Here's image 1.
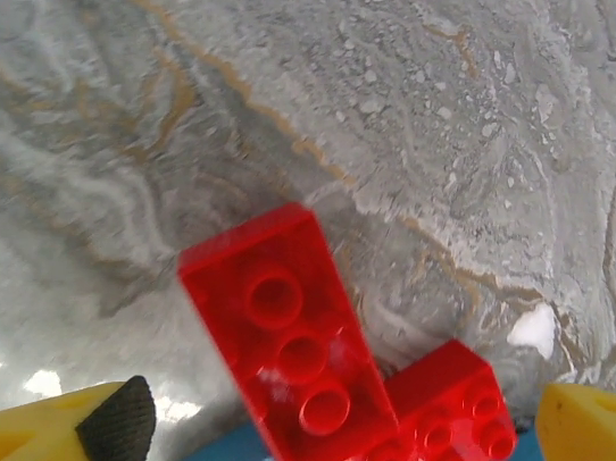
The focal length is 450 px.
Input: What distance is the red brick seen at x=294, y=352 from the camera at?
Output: I'd estimate 10.5 cm.
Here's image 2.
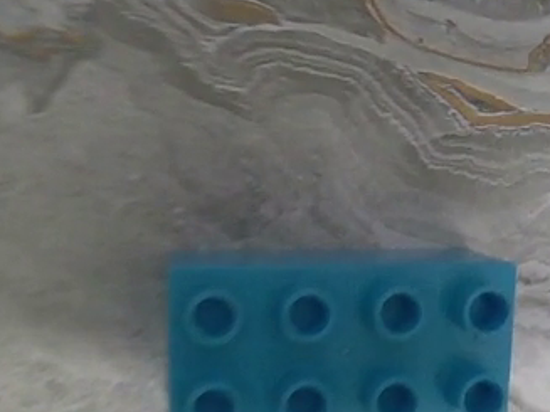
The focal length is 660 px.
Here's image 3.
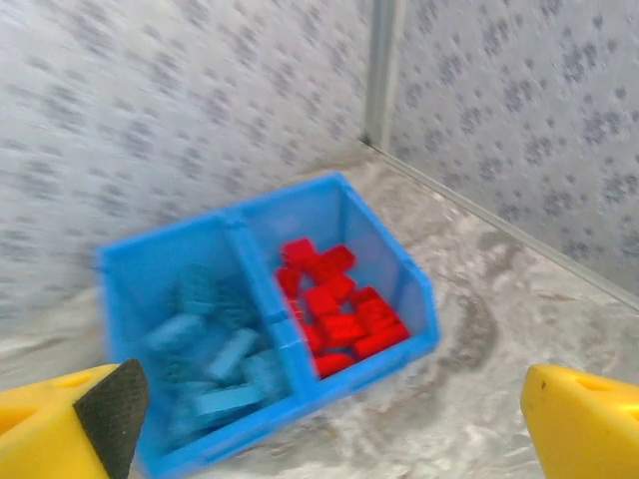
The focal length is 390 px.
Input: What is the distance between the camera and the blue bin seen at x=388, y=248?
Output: It's 43.7 cm away.
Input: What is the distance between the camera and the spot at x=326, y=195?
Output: 51.9 cm.
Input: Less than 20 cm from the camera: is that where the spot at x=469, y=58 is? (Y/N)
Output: N.
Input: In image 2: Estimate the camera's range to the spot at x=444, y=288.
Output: 11.9 cm.
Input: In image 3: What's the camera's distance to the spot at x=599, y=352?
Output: I'd say 46.1 cm.
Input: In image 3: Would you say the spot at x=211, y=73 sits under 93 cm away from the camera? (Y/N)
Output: Y.
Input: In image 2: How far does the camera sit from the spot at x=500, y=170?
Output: I'd say 14.1 cm.
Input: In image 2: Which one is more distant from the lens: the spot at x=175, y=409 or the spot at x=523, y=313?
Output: The spot at x=523, y=313 is the farther one.
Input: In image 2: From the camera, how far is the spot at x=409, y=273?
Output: Its depth is about 11.7 cm.
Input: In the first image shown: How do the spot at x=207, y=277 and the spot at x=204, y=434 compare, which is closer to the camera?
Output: The closer one is the spot at x=207, y=277.
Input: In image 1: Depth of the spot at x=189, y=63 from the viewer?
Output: The camera is 10.7 cm from the spot at x=189, y=63.
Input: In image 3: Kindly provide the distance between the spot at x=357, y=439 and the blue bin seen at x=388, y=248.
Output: Looks like 20.2 cm.
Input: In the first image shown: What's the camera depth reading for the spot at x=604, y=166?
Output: 14.3 cm or so.
